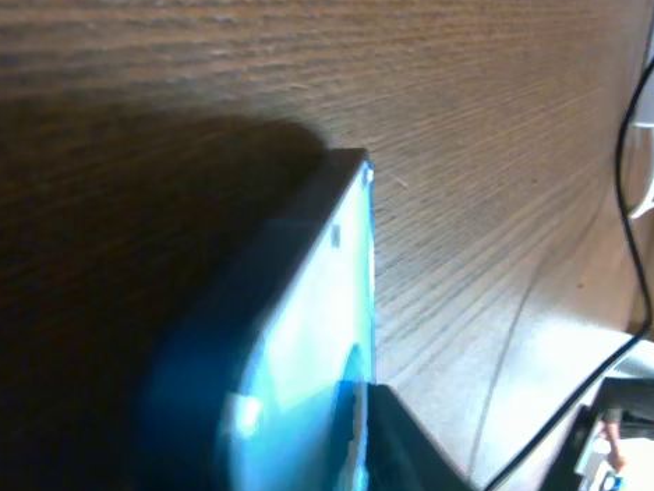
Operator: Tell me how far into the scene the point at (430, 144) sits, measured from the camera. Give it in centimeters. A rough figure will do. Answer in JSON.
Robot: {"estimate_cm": 13}
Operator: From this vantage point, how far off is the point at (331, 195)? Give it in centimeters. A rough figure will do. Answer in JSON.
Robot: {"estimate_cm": 7}
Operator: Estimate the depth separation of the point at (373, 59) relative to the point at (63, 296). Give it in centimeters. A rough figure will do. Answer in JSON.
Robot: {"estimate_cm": 4}
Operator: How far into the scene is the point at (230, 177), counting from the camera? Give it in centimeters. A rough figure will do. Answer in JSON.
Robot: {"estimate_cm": 8}
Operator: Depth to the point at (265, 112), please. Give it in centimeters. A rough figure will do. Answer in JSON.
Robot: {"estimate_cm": 8}
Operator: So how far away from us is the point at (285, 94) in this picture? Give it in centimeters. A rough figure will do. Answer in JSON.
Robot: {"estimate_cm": 8}
